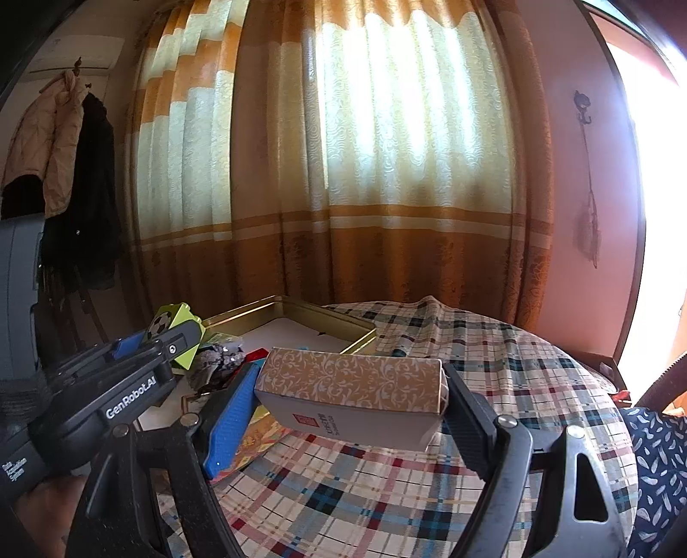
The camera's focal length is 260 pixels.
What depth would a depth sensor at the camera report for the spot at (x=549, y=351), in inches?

The spot at (x=549, y=351) sits about 11.2 in away.

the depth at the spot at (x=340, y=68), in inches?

I'd say 22.6 in.

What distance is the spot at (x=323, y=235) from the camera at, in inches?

That's 29.6 in.

